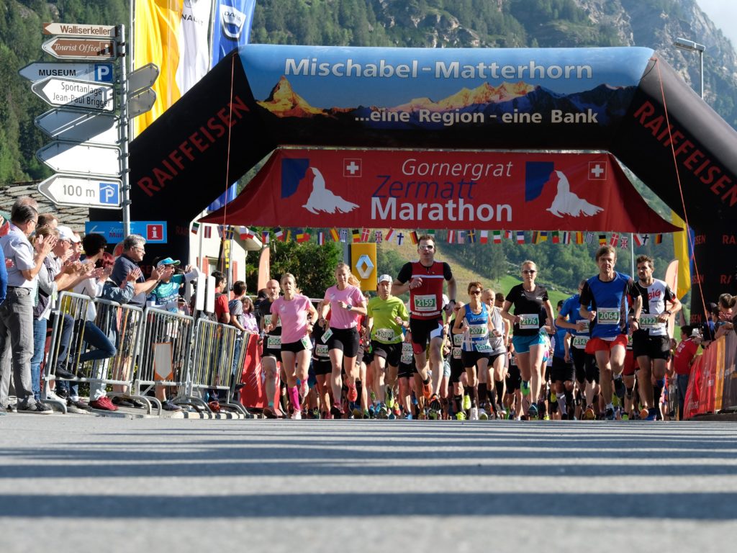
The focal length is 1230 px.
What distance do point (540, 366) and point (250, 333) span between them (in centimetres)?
370

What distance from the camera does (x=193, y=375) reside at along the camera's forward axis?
1266 centimetres

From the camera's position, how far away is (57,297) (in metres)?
10.0

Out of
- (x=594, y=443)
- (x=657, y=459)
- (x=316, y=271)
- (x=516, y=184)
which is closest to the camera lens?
(x=657, y=459)

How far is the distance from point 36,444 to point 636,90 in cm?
1273

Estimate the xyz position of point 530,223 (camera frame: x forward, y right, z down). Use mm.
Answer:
(18266, 2408, -785)

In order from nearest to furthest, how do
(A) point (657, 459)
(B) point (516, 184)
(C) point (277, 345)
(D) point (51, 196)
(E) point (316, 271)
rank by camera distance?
(A) point (657, 459)
(D) point (51, 196)
(C) point (277, 345)
(B) point (516, 184)
(E) point (316, 271)

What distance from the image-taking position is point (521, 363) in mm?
14555

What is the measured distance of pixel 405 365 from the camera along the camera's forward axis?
16578mm

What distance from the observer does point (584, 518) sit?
3092 millimetres

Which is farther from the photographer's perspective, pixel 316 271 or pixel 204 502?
pixel 316 271

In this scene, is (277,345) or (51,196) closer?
(51,196)

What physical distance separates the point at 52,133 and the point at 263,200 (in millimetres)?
6417

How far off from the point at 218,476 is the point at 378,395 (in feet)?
37.5

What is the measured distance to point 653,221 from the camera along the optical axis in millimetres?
18281

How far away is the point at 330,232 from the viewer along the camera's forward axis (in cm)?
1956

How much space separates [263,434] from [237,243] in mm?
43462

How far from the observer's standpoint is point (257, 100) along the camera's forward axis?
17.2 meters

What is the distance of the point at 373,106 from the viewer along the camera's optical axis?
56.7 feet

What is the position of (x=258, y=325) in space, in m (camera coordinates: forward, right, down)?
(18.12, -1.62, 0.72)

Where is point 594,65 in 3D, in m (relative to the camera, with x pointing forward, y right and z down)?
(17.00, 3.13, -2.91)

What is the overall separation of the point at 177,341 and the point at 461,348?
15.6 ft
